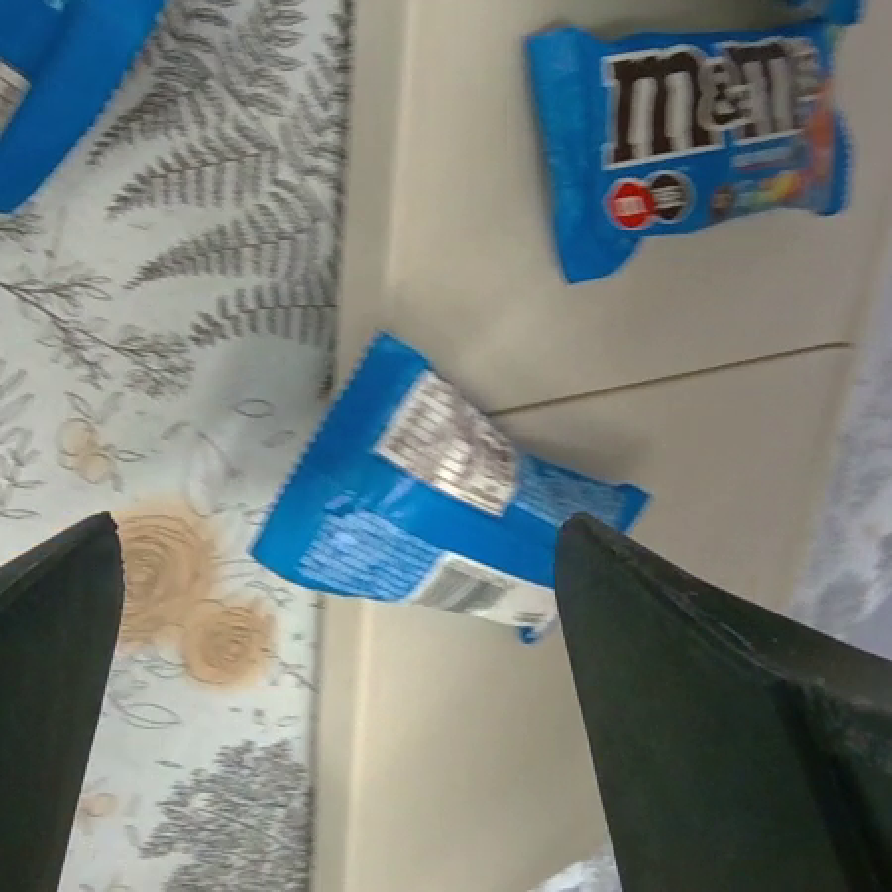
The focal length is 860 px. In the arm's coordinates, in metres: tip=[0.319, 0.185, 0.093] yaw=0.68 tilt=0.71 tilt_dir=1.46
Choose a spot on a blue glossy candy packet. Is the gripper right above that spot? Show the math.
Blue glossy candy packet: at (417, 514)
Spot straight below the gripper: (156, 380)
Offset right in the picture: about 0.046 m
Offset up in the picture: about -0.028 m
Picture right, in the arm's axes = (cos(yaw), sin(yaw)) = (cos(0.68), sin(0.68)) = (0.778, 0.629)
Picture up, in the arm's axes = (-sin(yaw), cos(yaw)) = (-0.629, 0.778)
Move = offset right * picture right + offset up * picture up = 0.046 * (0.778, 0.629) + (-0.028) * (-0.629, 0.778) = (0.053, 0.007) m
Goal = tip + move = (0.319, 0.185) + (0.053, 0.007) = (0.372, 0.192) m
Length of the move = sqrt(0.053^2 + 0.007^2) = 0.053 m
Lined up (within 0.02 m)? 0.053 >= 0.02, so no
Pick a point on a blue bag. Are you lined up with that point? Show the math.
Blue bag: at (692, 123)
Spot straight below the gripper: (156, 380)
Offset right in the picture: about 0.136 m
Offset up in the picture: about 0.060 m
Picture right, in the arm's axes = (cos(yaw), sin(yaw)) = (cos(0.68), sin(0.68)) = (0.778, 0.629)
Picture up, in the arm's axes = (-sin(yaw), cos(yaw)) = (-0.629, 0.778)
Move = offset right * picture right + offset up * picture up = 0.136 * (0.778, 0.629) + 0.060 * (-0.629, 0.778) = (0.068, 0.132) m
Goal = tip + move = (0.319, 0.185) + (0.068, 0.132) = (0.387, 0.317) m
Length of the move = sqrt(0.068^2 + 0.132^2) = 0.148 m
Lined up (within 0.02 m)? 0.148 >= 0.02, so no
